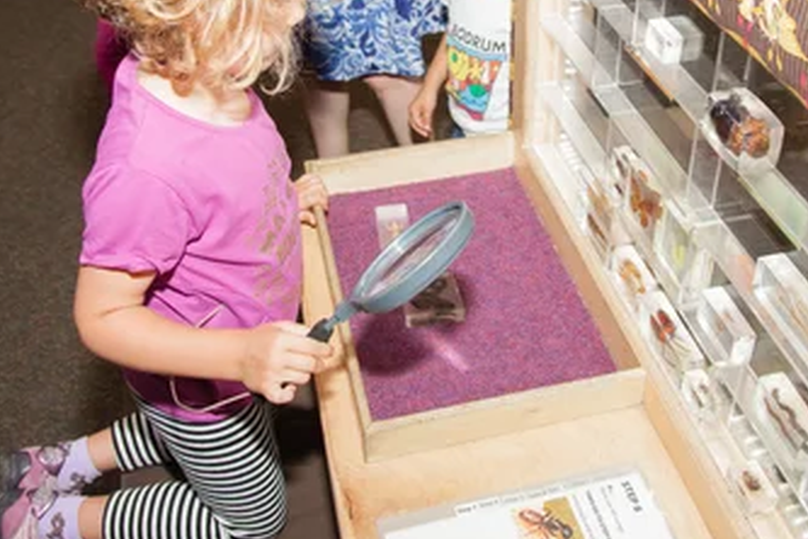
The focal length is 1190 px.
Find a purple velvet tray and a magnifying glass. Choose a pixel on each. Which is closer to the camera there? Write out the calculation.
Purple velvet tray: pixel (493, 292), depth ≈ 153.3 cm
Magnifying glass: pixel (406, 265), depth ≈ 130.6 cm
Compare the depths: 130.6 < 153.3
Closer to the camera: magnifying glass
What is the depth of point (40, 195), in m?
2.751
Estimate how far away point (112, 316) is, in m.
1.265
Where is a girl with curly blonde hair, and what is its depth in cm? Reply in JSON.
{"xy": [183, 212], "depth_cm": 128.4}
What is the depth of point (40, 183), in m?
2.795
